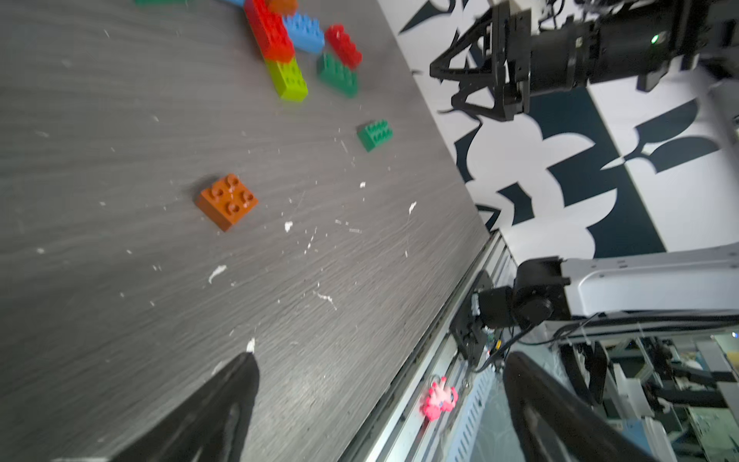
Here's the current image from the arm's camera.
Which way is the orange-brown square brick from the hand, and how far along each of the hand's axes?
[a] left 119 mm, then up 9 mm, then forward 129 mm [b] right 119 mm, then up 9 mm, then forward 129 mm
a
